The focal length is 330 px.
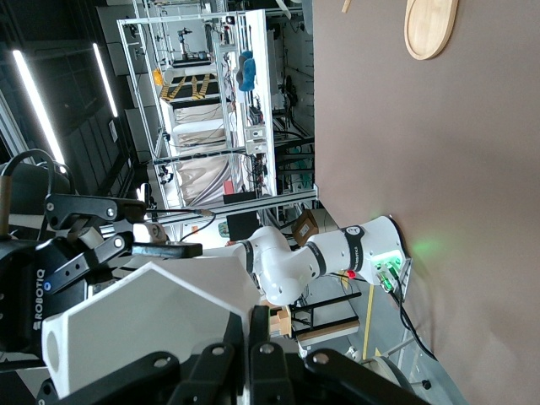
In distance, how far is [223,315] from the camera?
20.2 centimetres

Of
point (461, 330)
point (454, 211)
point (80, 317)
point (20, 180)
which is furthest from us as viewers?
point (461, 330)

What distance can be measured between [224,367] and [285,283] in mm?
716

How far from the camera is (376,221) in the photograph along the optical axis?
964 mm

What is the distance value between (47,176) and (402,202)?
31.46 inches

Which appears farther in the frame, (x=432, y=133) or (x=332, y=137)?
(x=332, y=137)

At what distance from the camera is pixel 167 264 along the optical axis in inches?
6.71

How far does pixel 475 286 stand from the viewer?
0.66m

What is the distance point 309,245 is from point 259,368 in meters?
0.81

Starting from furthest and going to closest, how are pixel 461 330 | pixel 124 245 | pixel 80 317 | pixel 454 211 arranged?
1. pixel 461 330
2. pixel 454 211
3. pixel 124 245
4. pixel 80 317

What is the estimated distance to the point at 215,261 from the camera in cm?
20.4

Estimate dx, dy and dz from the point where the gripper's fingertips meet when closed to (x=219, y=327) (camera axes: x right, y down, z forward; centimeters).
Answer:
(-2.2, 1.7, 3.8)

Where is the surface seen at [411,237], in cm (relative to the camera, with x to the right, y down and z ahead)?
(37.0, 9.0, 86.5)

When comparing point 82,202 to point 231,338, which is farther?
point 82,202

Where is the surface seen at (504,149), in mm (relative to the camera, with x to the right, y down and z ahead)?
(386, -90, 536)

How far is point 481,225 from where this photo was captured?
61.4cm

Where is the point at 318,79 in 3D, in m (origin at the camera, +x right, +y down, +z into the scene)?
(0.191, -0.513, 1.345)

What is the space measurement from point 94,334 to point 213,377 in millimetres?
101

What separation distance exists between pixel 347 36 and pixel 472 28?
20.77 inches

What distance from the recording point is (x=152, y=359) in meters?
0.11

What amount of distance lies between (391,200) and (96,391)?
932mm

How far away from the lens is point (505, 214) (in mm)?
556

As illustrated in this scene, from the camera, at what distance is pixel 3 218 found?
262 mm

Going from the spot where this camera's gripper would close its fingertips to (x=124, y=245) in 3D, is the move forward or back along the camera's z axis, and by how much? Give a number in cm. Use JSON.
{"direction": "forward", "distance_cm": 7.2}

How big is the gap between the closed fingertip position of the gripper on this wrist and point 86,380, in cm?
8.9

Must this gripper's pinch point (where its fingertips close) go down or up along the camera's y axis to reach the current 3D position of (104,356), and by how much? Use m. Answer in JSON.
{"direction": "down", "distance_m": 0.021}

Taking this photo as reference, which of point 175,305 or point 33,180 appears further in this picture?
point 33,180
